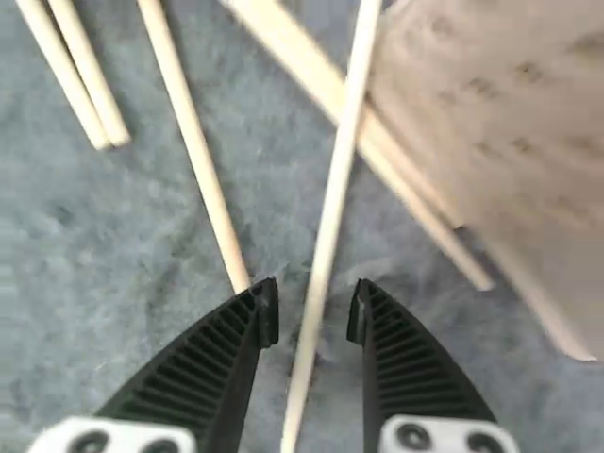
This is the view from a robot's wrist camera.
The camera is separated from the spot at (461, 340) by sixteen centimetres.
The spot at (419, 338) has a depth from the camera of ten centimetres.
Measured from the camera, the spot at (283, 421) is fifteen centimetres away.
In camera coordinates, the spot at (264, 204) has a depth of fourteen centimetres.
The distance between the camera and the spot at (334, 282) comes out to fifteen centimetres.
